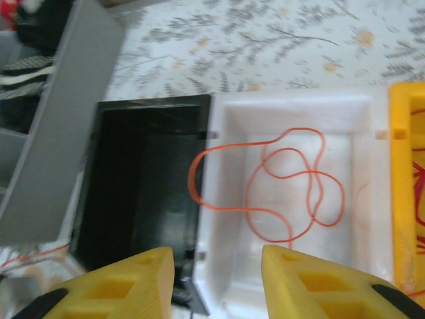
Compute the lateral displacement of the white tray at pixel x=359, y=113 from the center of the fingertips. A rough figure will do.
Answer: Right: 0.10 meters.
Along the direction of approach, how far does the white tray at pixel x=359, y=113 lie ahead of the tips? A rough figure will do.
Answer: Around 0.11 meters.
